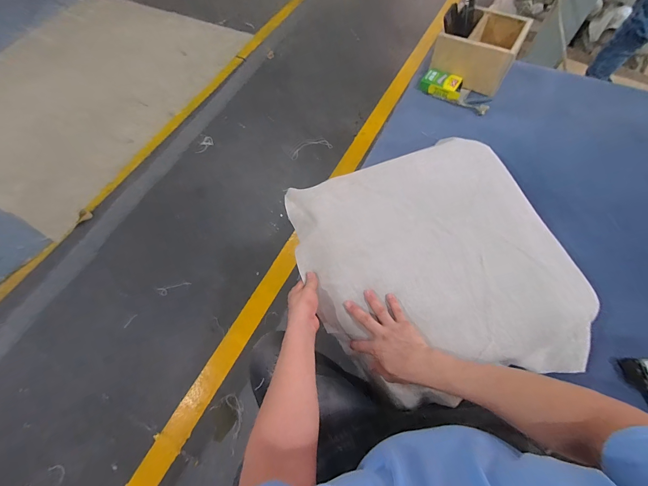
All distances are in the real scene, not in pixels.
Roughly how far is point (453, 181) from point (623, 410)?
47.7cm

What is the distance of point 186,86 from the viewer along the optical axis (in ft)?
7.044

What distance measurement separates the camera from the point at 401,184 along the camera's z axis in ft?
2.205

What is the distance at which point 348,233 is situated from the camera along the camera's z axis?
0.639m

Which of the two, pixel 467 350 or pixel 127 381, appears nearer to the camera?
pixel 467 350

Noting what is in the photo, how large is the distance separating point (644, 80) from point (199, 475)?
2.888m

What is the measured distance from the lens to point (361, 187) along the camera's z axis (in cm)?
68.4

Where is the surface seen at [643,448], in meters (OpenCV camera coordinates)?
(0.308, 0.198, 0.278)

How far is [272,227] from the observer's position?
1782mm

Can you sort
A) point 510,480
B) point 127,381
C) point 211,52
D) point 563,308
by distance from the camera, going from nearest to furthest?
point 510,480 → point 563,308 → point 127,381 → point 211,52

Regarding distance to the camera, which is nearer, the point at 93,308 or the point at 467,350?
the point at 467,350

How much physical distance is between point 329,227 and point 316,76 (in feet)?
6.194

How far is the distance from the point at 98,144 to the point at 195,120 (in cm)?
68.3

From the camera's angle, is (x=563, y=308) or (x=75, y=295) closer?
(x=563, y=308)

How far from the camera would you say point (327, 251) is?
0.637 meters

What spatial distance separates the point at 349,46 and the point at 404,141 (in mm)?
1842

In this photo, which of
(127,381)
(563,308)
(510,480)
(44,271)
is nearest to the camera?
(510,480)

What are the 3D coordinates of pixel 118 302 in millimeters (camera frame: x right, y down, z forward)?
(-1033, 297, 1449)

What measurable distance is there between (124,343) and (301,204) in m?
1.253

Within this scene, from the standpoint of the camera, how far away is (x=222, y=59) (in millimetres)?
2272

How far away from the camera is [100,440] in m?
1.208

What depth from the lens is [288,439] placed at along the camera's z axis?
38.4cm

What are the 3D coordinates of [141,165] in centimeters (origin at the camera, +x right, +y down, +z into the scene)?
(-116.3, -49.5, 183.8)
